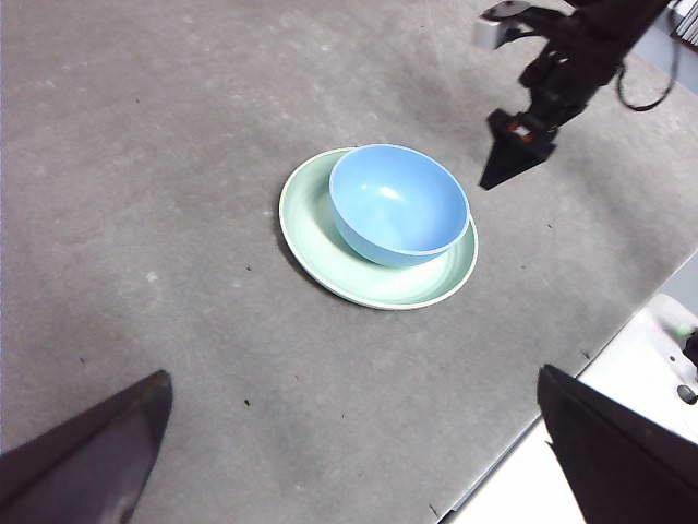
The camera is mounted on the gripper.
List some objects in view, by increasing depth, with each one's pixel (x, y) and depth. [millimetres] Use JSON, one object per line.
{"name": "light green plate", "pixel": [307, 221], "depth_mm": 482}
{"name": "blue bowl", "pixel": [395, 205], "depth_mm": 519}

